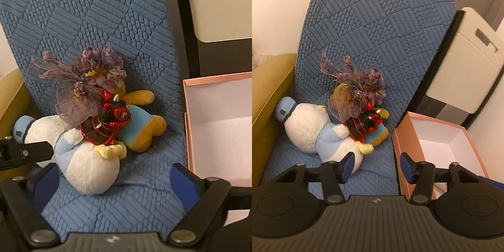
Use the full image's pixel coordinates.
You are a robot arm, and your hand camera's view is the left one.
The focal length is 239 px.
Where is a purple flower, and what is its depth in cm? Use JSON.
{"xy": [90, 78], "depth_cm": 40.7}
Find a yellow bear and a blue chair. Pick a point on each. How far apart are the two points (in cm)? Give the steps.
Yellow bear: pixel (142, 126), depth: about 43.2 cm
Blue chair: pixel (90, 7), depth: about 39.4 cm
Difference in the image plane: about 23.2 cm
Depth difference = 43.2 - 39.4 = 3.8 cm
Distance = sqrt(difference in the image plane^2 + depth difference^2) = sqrt(23.2^2 + 3.8^2) = 23.5 cm
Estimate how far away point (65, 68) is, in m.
0.390
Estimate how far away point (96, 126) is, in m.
0.415
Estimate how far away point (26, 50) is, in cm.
47.2
